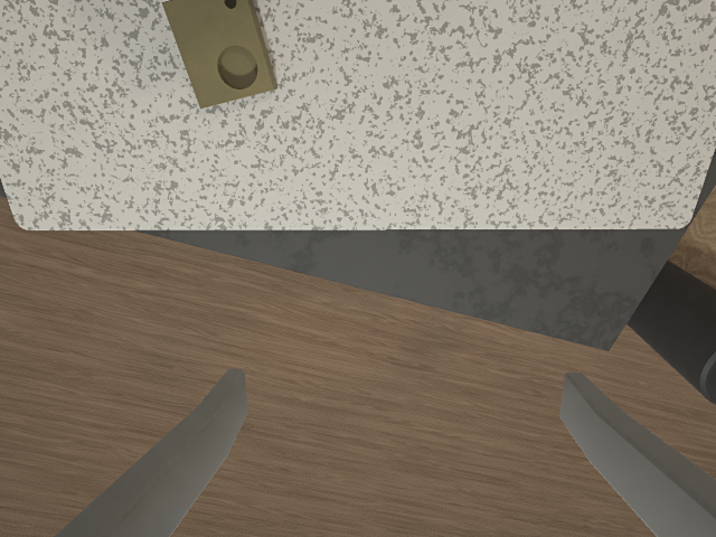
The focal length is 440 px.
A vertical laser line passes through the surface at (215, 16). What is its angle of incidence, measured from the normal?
0°
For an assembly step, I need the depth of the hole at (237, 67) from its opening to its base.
1 cm
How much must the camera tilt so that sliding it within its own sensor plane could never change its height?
25°
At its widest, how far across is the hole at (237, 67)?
3 cm
